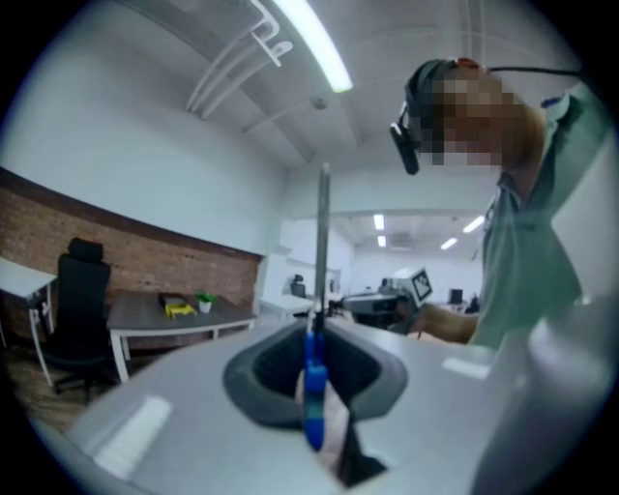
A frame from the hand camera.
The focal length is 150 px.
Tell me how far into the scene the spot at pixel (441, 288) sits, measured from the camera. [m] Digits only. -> 4.42
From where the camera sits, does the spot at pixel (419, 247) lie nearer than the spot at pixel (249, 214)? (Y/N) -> N
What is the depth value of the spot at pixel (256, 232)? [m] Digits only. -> 2.04
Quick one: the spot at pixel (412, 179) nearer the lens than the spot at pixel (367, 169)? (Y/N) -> Y
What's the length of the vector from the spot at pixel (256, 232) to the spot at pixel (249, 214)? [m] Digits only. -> 0.29
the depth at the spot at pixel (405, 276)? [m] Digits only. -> 0.25
